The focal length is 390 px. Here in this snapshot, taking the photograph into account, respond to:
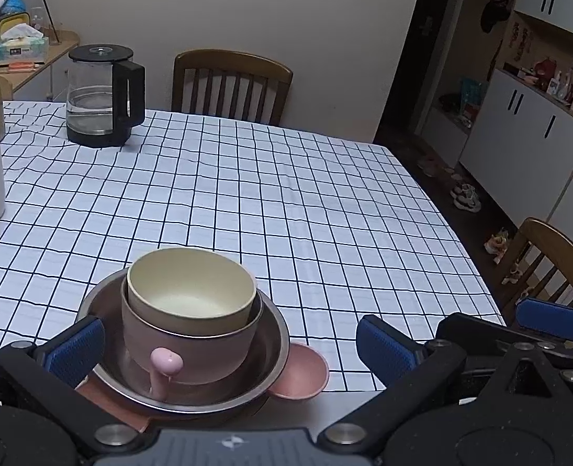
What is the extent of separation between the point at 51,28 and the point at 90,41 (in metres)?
0.170

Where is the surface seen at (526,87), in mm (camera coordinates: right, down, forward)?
(1607, -920, 2088)

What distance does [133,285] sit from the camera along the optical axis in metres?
0.313

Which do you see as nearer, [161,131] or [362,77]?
[161,131]

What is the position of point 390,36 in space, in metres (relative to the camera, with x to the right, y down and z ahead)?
(0.452, -0.796, 1.430)

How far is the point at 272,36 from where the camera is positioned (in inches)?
53.87

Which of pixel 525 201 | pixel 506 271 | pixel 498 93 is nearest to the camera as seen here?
pixel 506 271

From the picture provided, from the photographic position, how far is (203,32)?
4.311 feet

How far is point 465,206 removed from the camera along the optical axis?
2.570 metres

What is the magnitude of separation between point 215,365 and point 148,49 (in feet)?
4.488

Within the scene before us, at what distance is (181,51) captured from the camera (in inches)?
52.78

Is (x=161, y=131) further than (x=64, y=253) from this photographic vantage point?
Yes

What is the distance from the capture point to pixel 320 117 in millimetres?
1620

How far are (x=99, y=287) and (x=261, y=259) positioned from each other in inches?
10.26

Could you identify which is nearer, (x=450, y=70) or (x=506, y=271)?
(x=506, y=271)

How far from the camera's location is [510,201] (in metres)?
2.281

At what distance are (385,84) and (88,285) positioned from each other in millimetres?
1496

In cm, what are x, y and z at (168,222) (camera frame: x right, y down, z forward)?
(-17.5, -1.6, 56.6)

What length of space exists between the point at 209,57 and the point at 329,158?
771mm

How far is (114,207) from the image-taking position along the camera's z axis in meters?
0.562

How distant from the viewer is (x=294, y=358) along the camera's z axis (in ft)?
1.222

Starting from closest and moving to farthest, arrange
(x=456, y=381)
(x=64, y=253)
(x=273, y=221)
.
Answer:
(x=456, y=381), (x=64, y=253), (x=273, y=221)

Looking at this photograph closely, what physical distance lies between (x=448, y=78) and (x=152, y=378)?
3.470m
